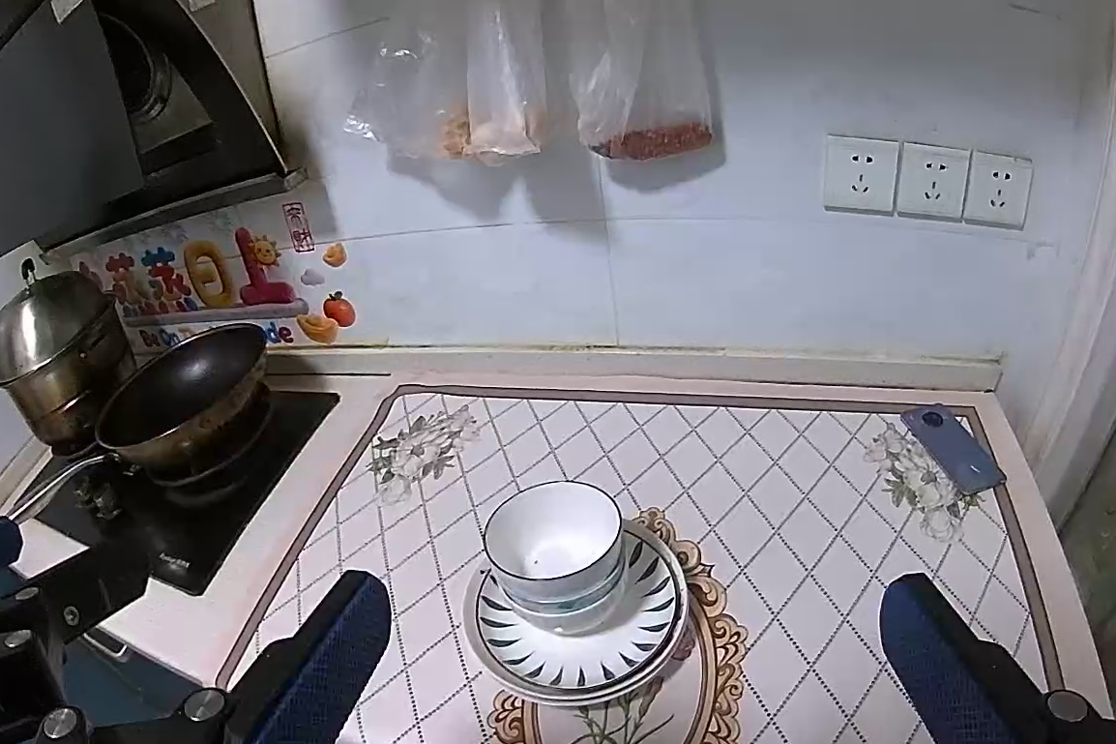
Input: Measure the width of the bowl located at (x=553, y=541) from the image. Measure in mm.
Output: 114 millimetres
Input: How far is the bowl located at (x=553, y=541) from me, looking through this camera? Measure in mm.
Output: 521 millimetres
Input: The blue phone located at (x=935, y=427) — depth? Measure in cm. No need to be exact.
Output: 71 centimetres
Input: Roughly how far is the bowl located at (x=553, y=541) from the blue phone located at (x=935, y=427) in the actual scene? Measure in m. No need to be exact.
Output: 0.51 metres
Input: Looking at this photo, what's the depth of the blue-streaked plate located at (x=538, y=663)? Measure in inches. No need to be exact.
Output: 19 inches
